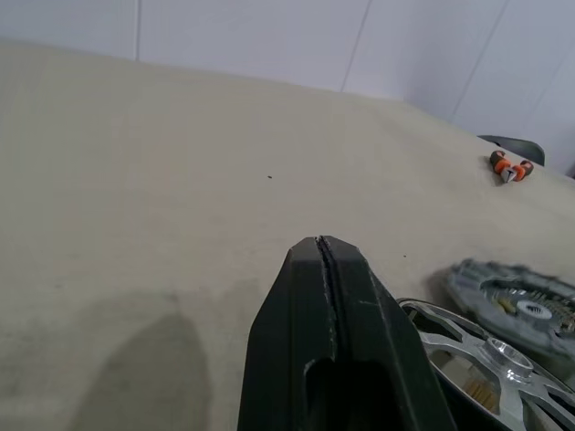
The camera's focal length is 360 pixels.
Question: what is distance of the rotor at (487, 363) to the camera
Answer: 12.2cm

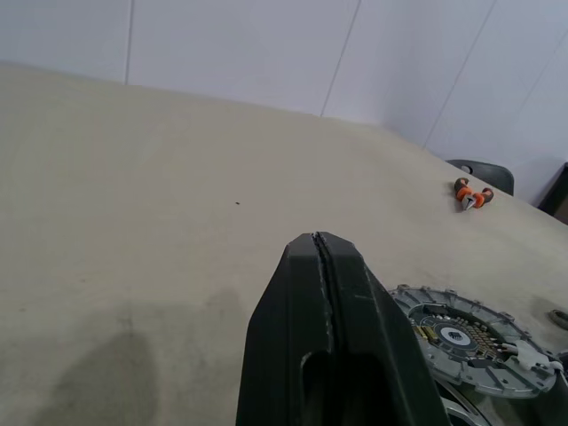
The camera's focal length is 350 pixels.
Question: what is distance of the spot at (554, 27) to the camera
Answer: 89.4cm

